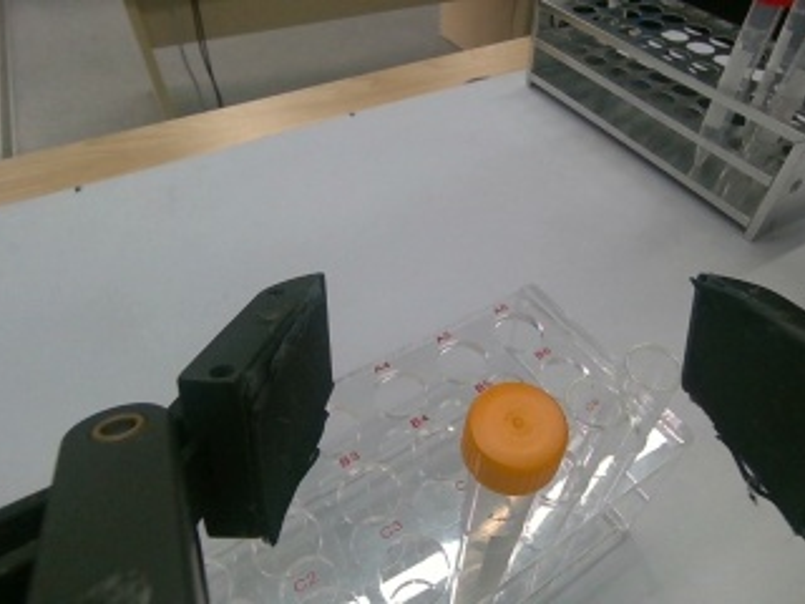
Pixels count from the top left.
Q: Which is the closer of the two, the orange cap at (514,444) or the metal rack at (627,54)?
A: the orange cap
